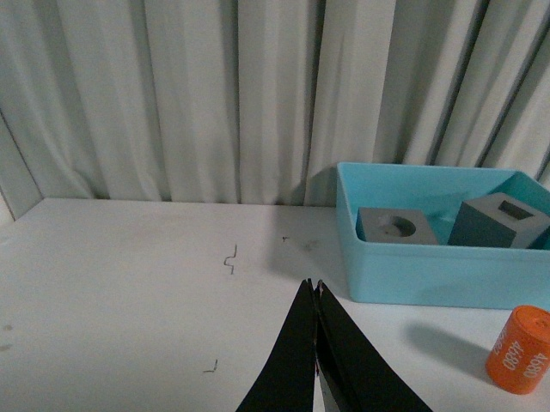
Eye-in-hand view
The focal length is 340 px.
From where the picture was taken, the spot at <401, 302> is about 447 millimeters away.
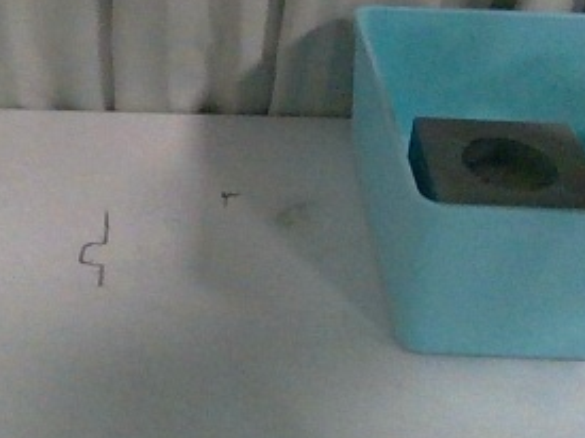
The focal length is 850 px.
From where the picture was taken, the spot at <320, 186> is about 590 millimeters away.
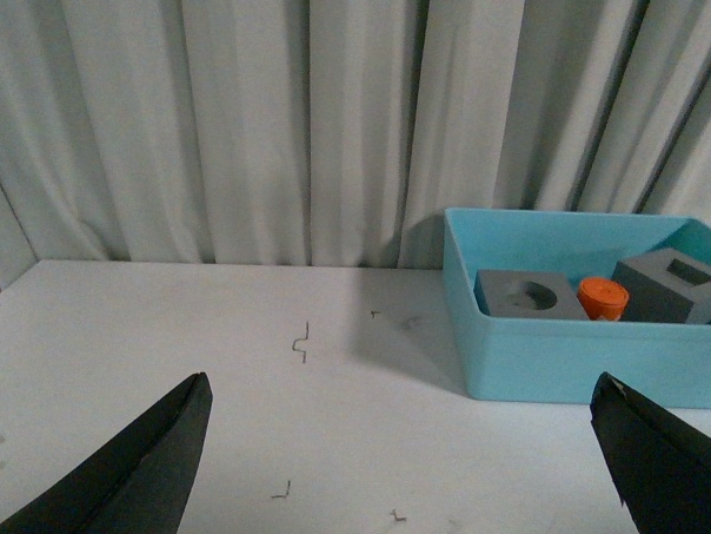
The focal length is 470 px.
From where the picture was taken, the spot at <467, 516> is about 351 millimeters away.
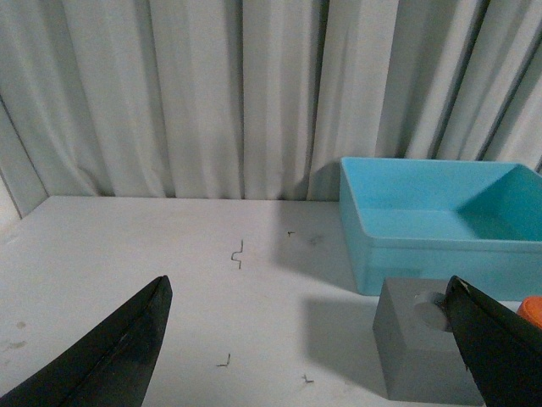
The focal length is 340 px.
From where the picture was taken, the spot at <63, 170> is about 629 millimeters away.
